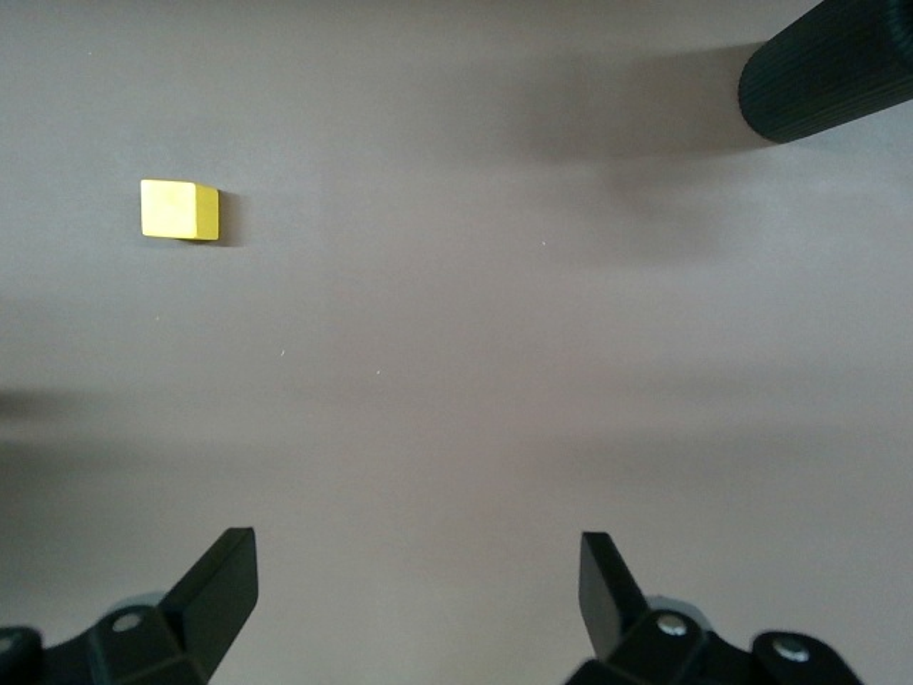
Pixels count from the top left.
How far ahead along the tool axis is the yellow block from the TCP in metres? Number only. 0.342
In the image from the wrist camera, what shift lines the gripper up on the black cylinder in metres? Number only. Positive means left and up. (-0.267, +0.221)
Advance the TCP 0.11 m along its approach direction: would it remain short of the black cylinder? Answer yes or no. yes
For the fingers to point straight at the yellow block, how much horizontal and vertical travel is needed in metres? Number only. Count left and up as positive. (+0.233, +0.140)
